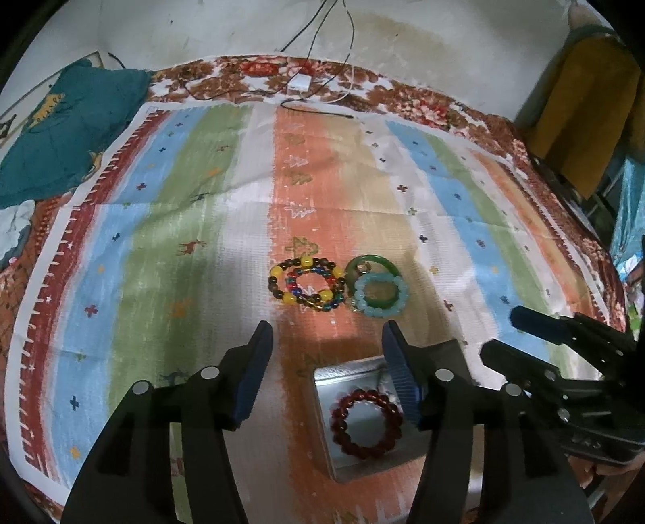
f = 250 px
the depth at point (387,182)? 430 mm
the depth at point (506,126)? 828 mm
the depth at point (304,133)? 475 mm
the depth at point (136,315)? 207 mm
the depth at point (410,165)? 495 mm
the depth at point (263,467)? 157 mm
